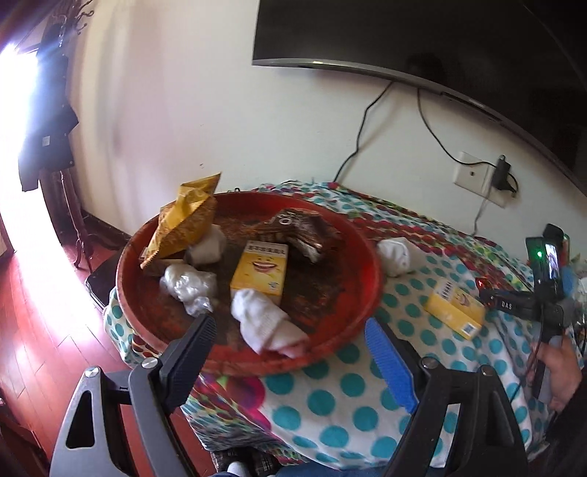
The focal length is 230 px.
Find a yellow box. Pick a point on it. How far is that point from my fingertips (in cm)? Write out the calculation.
Where the fingertips would meet: pixel (289, 311), depth ~ 13.1 cm
Yellow box: pixel (261, 272), depth ~ 23.7 cm
Ahead = object depth - fingertip depth = 23.7 - 13.1 = 10.6 cm
Right of the fingertips ~ -3.0 cm
Down from the fingertips ~ -1.4 cm
Straight-line distance = sqrt(ahead**2 + right**2 + down**2) = sqrt(10.6**2 + (-3.0)**2 + (-1.4)**2) = 11.1 cm
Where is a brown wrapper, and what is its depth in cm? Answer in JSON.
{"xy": [301, 231], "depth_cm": 25.2}
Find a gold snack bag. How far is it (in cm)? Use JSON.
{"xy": [185, 220], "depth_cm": 21.2}
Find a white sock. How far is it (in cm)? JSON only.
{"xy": [268, 325], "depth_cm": 17.5}
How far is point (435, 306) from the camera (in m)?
0.235
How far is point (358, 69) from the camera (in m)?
0.312
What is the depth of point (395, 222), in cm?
45.0
